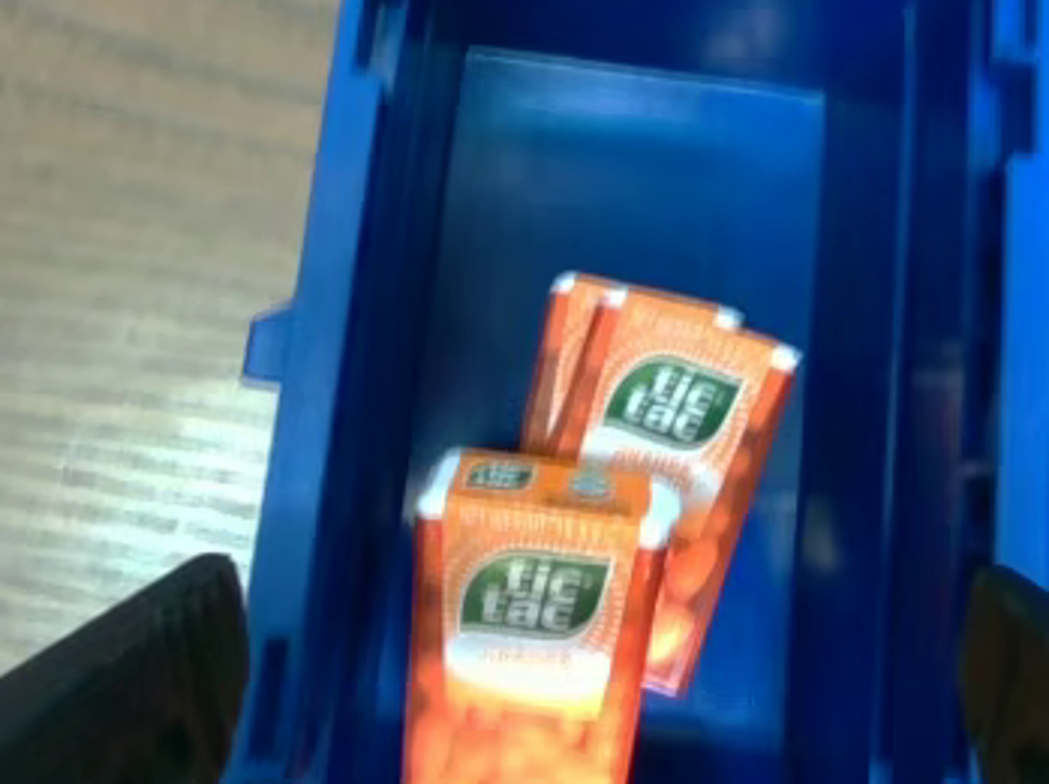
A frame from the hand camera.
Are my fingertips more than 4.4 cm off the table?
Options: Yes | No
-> Yes
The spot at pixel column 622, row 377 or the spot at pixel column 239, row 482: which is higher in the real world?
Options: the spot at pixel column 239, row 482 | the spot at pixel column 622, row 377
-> the spot at pixel column 622, row 377
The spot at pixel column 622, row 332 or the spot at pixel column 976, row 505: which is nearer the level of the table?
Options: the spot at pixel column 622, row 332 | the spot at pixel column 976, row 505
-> the spot at pixel column 622, row 332
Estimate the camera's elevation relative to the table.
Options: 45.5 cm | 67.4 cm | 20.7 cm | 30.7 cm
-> 20.7 cm
